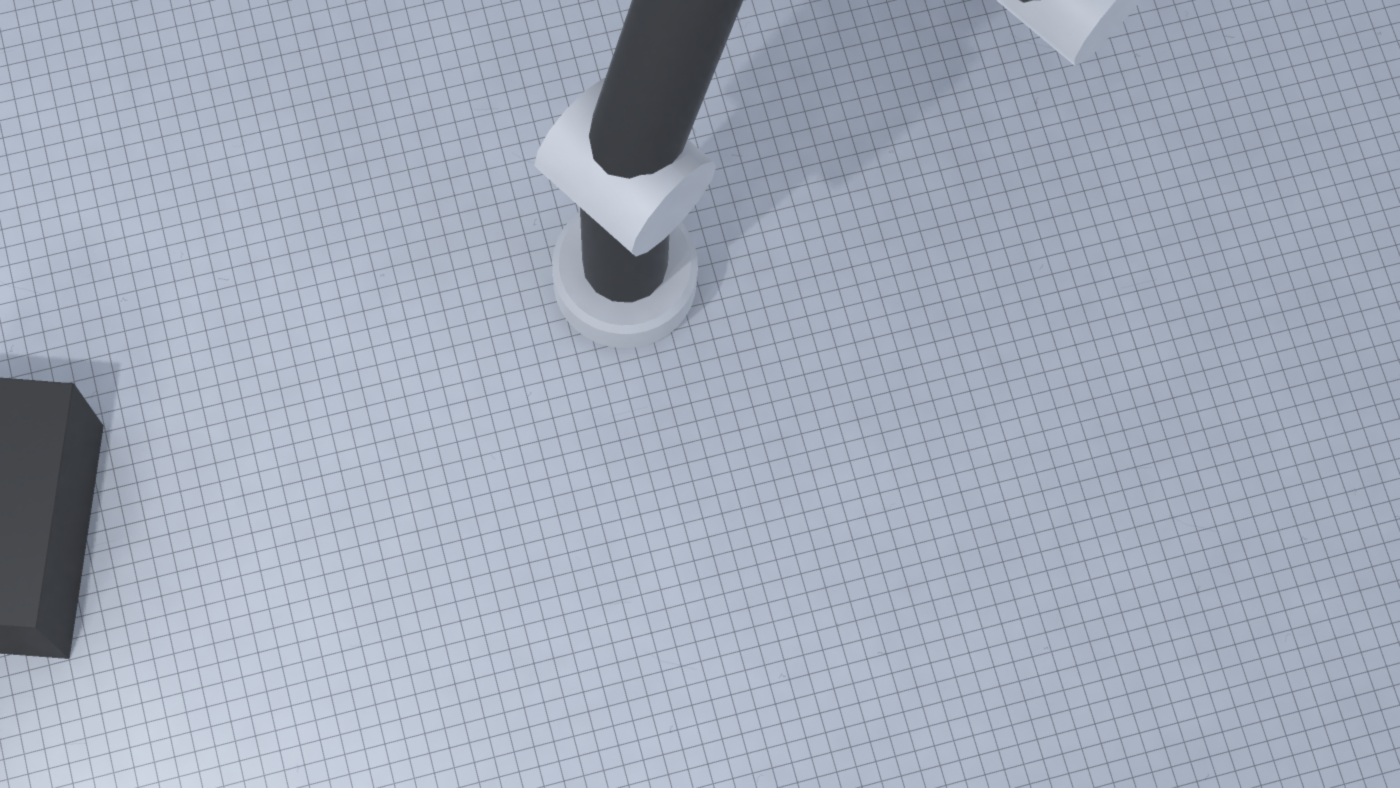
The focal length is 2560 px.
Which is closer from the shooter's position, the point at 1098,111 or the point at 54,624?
the point at 54,624

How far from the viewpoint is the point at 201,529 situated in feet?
4.83

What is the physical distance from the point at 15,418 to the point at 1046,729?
0.60 m

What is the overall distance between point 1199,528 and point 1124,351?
11.5cm

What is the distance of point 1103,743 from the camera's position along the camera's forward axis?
1.45m

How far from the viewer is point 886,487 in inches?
58.76

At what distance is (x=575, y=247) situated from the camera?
149.3 cm

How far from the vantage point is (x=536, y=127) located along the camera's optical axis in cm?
155.1

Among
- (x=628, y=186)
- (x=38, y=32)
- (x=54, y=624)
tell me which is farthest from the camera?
(x=38, y=32)

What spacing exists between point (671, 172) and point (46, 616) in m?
0.42

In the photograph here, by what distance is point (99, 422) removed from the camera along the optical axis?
147.7 centimetres

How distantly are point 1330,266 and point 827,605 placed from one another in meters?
0.37

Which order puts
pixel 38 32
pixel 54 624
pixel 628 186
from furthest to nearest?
pixel 38 32
pixel 54 624
pixel 628 186

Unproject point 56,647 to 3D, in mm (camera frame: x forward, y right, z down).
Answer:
(1416, -356, 140)

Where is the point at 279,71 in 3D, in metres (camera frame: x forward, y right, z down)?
(1.557, -0.256, -0.196)

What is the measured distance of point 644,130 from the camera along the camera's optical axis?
1.28 meters

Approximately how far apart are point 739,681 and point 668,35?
415 millimetres

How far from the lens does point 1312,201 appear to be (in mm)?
1552

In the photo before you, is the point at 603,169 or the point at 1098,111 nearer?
the point at 603,169

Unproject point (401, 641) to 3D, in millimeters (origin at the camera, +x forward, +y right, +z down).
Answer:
(1458, -170, 141)

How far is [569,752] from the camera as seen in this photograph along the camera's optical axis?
56.80 inches

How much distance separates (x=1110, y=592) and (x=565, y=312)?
356 mm

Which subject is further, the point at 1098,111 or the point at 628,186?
the point at 1098,111
